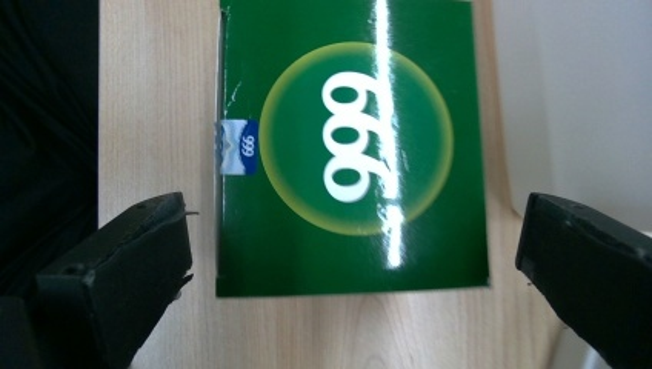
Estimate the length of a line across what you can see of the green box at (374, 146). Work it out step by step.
Real span ≈ 7.4 cm
Endpoints: (217, 148), (480, 145)
Span in the image = √((480 − 217)² + (148 − 145)²) = 263 px
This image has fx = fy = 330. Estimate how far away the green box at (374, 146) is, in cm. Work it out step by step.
Distance = focal length × real span / span in the image = 330 × 7.4 / 263 = 9.3 cm
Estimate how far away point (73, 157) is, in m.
0.27
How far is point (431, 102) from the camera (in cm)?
9.6
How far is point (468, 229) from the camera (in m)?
0.09
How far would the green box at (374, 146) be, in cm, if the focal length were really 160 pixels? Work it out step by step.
Distance = focal length × real span / span in the image = 160 × 7.4 / 263 = 4.5 cm
